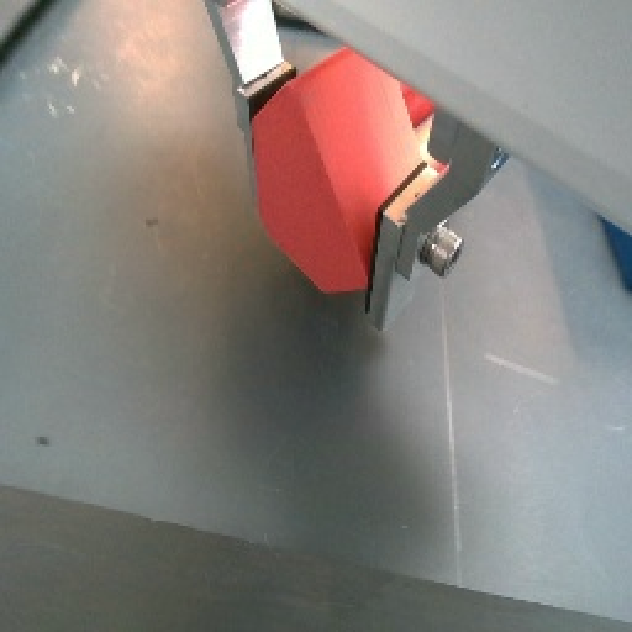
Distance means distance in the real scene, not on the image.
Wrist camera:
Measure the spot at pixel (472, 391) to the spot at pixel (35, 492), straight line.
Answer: Approximately 15.4 cm.
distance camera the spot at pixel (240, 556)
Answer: The spot at pixel (240, 556) sits about 10.9 cm away.
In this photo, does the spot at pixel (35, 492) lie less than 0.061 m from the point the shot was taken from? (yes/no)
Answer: no
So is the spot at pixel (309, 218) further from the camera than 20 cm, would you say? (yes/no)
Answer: no
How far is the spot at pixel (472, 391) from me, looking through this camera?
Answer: Looks like 15.2 cm.
